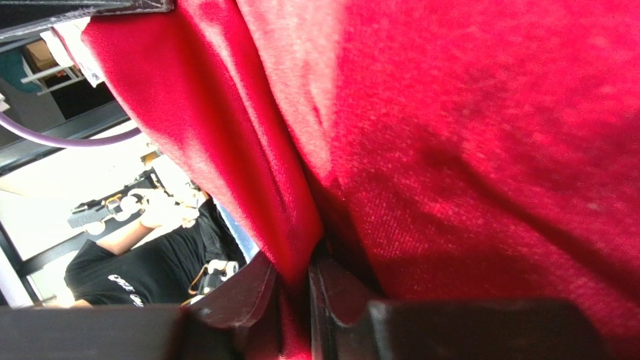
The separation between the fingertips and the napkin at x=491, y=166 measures 93 mm.
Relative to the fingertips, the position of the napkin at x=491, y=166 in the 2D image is higher.
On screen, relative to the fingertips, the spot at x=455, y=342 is lower.
